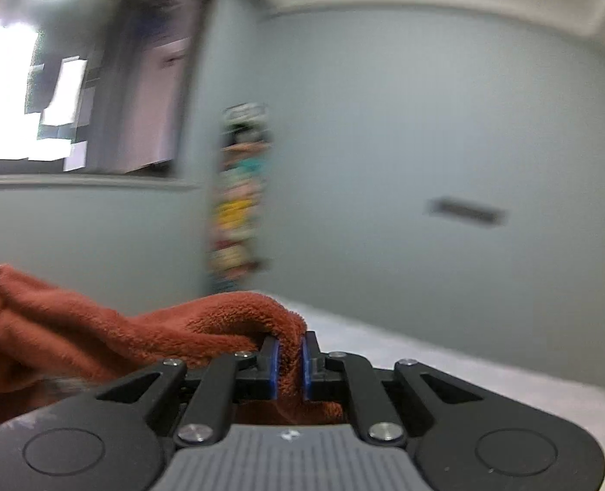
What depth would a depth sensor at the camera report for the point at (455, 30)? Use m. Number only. 1.34
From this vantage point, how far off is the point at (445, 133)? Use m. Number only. 1.43
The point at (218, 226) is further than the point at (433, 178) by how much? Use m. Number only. 0.30
